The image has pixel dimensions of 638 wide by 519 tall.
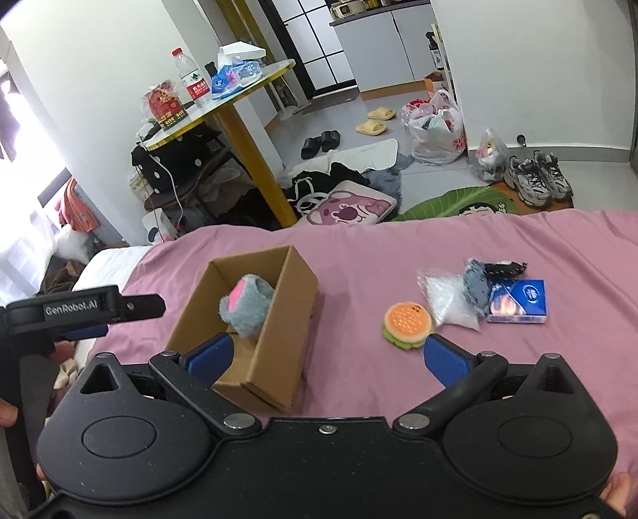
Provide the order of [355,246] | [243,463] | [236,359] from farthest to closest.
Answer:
[355,246], [236,359], [243,463]

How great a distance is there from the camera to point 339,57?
2.371 m

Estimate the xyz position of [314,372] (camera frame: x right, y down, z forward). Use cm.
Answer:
(-1.6, 12.9, 34.1)

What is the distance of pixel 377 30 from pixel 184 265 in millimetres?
2174

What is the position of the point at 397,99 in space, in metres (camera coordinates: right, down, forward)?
(0.537, -1.273, 2.005)

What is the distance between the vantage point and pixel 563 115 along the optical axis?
85.3cm

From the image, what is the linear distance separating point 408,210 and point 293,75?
2.351 metres

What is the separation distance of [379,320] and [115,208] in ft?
4.911

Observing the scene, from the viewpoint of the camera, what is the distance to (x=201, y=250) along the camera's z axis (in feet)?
2.044

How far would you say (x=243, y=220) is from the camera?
1301 mm

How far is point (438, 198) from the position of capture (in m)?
1.124

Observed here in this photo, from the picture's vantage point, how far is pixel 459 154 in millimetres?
1251

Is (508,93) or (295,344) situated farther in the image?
(508,93)

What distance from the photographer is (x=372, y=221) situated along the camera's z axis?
42.40 inches

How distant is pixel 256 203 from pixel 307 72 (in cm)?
209.3

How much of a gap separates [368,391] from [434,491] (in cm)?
28.3

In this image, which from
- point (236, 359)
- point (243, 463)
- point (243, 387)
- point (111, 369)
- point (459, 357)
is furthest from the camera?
point (236, 359)

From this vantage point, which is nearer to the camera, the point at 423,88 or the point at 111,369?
the point at 111,369

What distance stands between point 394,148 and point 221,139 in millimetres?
911

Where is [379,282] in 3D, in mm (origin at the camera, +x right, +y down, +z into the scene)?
(69, 24, 400)

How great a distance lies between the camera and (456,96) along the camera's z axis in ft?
3.440

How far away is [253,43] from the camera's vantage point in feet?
7.557

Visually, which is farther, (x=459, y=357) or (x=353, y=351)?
(x=353, y=351)
